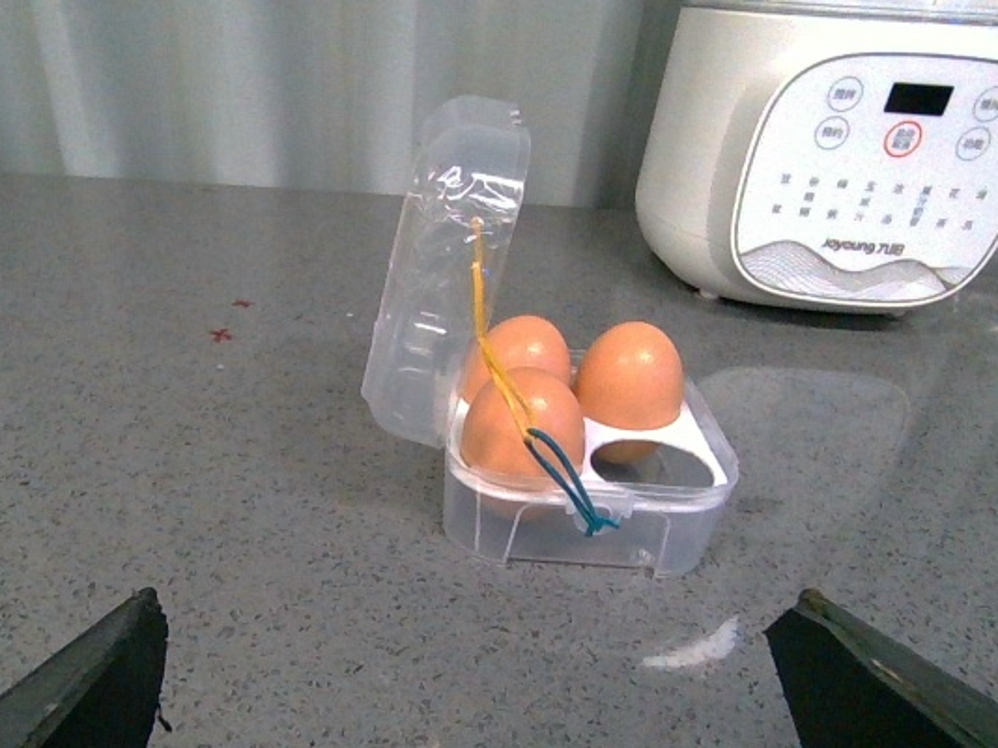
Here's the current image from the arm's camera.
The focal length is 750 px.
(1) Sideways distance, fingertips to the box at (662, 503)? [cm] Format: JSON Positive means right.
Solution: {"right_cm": 7.3}
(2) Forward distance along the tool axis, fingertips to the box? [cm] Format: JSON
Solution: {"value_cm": 11.8}
